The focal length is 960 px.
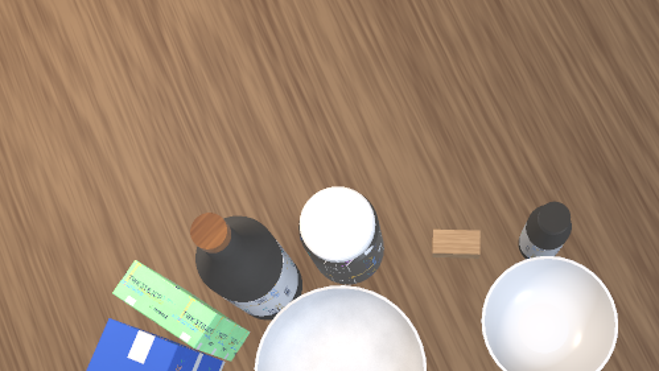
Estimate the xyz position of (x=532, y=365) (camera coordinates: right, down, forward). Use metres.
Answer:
(0.214, 0.189, 1.004)

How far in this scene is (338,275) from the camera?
988mm

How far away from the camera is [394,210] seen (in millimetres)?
1070

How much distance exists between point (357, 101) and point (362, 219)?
0.733ft

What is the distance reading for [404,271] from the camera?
1.052 metres

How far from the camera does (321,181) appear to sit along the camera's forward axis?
1.087 meters

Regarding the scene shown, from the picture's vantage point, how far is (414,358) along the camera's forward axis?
1002 millimetres

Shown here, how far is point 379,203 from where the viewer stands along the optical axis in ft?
3.523

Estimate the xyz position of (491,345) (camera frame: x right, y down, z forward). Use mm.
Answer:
(168, 165, 986)

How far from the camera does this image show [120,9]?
1164mm

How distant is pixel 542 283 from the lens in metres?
1.020

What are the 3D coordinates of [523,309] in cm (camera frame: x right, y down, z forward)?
(20.9, 13.3, 102.5)

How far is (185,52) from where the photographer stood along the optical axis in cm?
114.2
